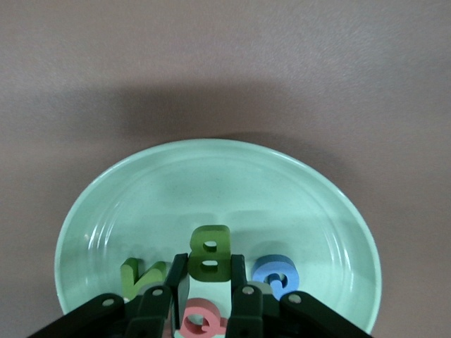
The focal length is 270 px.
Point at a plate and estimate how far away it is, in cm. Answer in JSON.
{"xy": [139, 211], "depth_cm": 17.6}
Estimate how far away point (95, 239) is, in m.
0.177
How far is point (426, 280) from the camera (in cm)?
18.3
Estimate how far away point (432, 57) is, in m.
0.144
